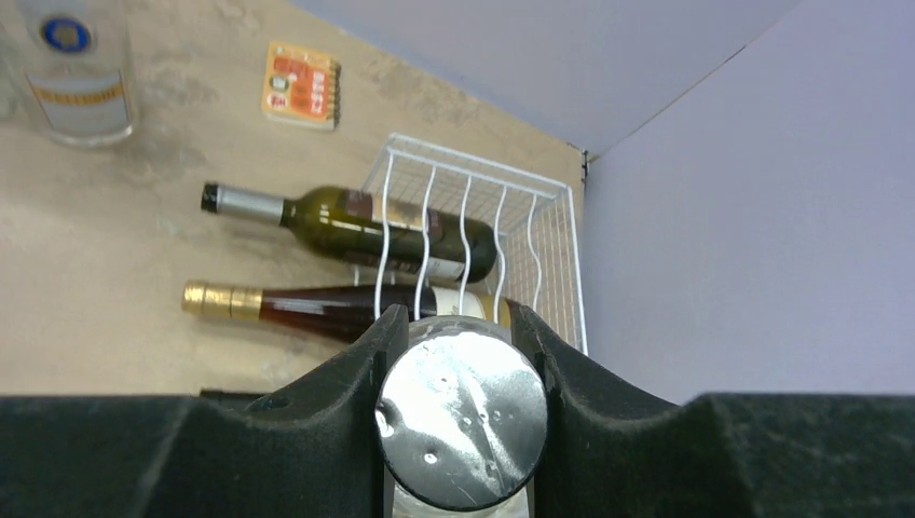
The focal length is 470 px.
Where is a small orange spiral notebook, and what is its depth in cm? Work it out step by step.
Location: (300, 97)
Edges: (264, 78), (338, 93)
Size in pixels = √((338 - 264)² + (93 - 78)²) = 76 px
Physical size ≈ 8.4 cm
Depth = focal length × physical size / size in pixels = 470 × 8.4 / 76 = 51.9 cm
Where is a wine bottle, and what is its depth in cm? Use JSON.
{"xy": [335, 221], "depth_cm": 44.3}
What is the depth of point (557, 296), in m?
0.63
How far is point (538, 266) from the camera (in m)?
0.63
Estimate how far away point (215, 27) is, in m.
0.54
